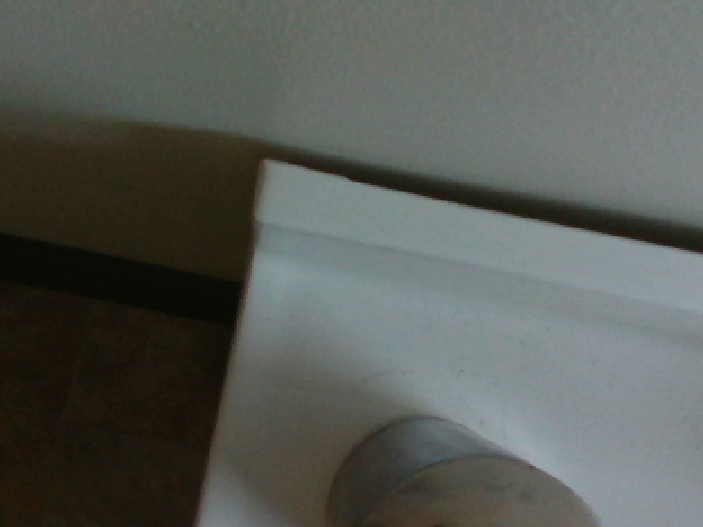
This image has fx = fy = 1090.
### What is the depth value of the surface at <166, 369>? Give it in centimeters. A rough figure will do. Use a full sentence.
From the viewpoint of this photo, the surface at <166, 369> is 116 centimeters away.

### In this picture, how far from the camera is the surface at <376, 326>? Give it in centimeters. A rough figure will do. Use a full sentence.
The z-distance from the camera to the surface at <376, 326> is 34 centimeters.

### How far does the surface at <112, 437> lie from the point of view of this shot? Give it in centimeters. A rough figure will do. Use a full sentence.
Looking through the camera, the surface at <112, 437> is about 116 centimeters away.

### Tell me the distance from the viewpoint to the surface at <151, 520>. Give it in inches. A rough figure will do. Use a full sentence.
The camera sees the surface at <151, 520> at a depth of 46 inches.

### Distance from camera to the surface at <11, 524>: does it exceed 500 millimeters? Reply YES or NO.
YES

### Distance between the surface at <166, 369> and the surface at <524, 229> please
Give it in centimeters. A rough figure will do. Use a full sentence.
A straight line from the surface at <166, 369> to the surface at <524, 229> would be 92 centimeters long.

